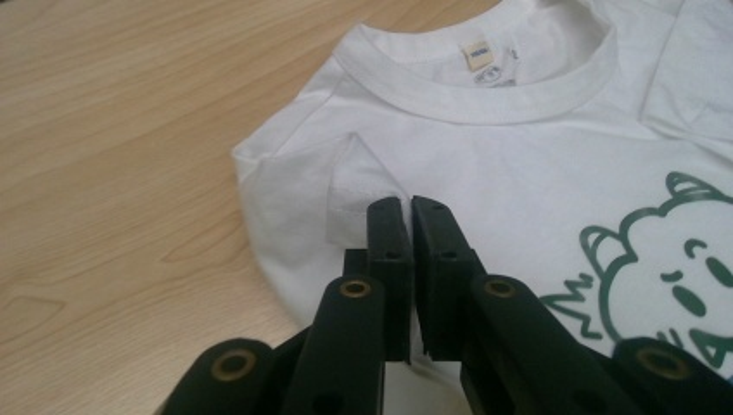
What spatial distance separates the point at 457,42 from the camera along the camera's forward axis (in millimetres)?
205

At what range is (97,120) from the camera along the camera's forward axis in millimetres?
178

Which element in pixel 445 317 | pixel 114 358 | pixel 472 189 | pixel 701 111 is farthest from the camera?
pixel 701 111

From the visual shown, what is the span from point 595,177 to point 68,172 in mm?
238

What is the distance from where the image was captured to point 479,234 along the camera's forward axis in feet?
0.52

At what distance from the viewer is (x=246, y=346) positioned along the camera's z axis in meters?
0.06

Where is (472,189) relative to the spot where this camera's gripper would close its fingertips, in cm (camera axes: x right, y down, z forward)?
(3.7, -1.6, 5.4)

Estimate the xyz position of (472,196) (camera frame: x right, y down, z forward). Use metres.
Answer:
(0.047, -0.005, 0.166)

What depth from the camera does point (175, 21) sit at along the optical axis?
20.6 centimetres

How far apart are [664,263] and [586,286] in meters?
0.04

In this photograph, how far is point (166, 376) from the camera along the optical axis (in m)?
0.13

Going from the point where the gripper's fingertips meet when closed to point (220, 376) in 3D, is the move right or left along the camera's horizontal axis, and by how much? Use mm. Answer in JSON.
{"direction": "left", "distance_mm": 31}

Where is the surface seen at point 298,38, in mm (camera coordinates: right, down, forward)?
(-37, -92, 203)

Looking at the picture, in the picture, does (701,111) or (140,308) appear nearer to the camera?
(140,308)

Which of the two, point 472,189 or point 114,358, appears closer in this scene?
point 114,358

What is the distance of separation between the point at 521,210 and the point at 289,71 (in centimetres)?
13.2

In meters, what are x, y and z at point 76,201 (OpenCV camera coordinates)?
(-0.125, -0.003, 0.160)

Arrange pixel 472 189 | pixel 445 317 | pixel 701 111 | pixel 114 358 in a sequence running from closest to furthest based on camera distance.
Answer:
pixel 445 317, pixel 114 358, pixel 472 189, pixel 701 111

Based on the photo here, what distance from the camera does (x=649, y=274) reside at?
0.500 ft

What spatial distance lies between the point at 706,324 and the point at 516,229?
7.8 centimetres

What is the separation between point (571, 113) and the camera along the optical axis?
187 millimetres

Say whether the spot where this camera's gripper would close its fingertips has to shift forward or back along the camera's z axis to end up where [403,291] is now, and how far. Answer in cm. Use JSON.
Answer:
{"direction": "back", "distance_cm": 3.5}

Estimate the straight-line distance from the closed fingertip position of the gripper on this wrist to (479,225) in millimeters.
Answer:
60

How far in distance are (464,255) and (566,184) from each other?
0.382ft

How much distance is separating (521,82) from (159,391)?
0.21 metres

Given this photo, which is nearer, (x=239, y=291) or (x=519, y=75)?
(x=239, y=291)

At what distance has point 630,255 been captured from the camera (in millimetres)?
156
